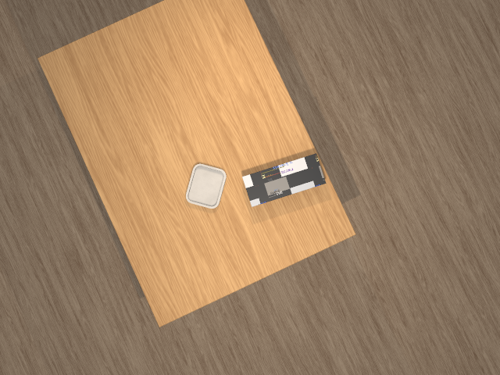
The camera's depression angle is 88°.
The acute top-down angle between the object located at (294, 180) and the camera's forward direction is 73°.
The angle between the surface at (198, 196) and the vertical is 90°.
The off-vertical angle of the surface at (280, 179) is 90°.
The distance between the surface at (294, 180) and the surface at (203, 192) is 10.9 inches.
